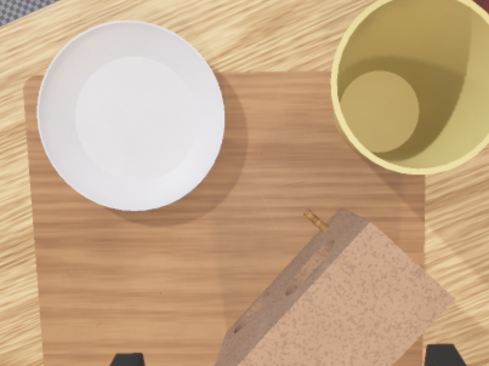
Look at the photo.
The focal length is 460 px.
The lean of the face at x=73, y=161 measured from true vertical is 61 degrees.
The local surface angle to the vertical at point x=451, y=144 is 8 degrees.
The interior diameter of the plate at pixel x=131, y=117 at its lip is 13 cm.
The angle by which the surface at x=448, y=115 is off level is 82 degrees.
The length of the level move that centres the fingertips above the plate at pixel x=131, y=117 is 14 cm.
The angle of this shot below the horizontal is 85 degrees.
